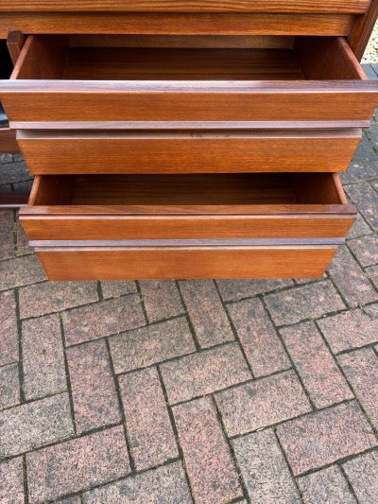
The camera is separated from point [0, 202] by 1.42m.
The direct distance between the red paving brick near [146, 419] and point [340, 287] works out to 0.47m.
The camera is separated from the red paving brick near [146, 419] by 1.16m.
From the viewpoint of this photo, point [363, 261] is 1.38m away.
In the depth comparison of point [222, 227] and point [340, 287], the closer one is point [222, 227].
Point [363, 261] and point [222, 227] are 0.41m apart.
